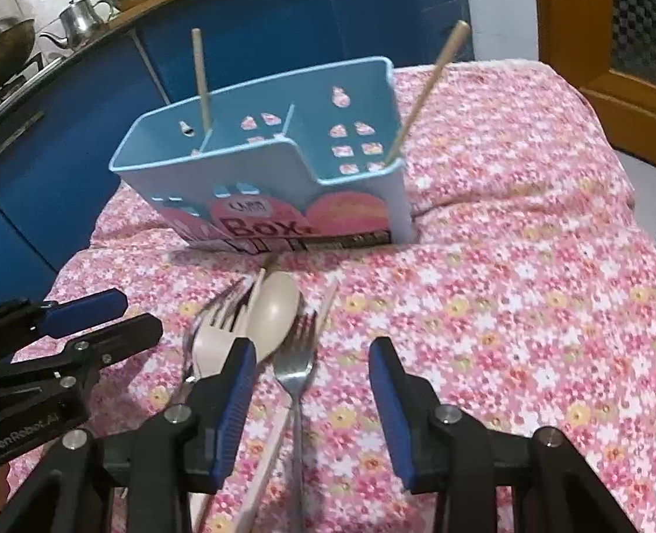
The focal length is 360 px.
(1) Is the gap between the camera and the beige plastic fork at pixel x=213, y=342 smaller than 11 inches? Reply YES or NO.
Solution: YES.
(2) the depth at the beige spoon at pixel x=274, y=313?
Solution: 8.3 inches.
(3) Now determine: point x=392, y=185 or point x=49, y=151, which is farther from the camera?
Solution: Point x=49, y=151.
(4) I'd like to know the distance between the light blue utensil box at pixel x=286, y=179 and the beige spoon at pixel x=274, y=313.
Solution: 3.1 inches.
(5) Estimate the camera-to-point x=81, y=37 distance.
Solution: 25.5 inches.
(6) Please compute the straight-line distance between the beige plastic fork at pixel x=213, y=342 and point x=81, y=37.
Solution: 39.3 inches.
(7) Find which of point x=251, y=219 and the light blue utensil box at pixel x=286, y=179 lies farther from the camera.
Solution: Point x=251, y=219.
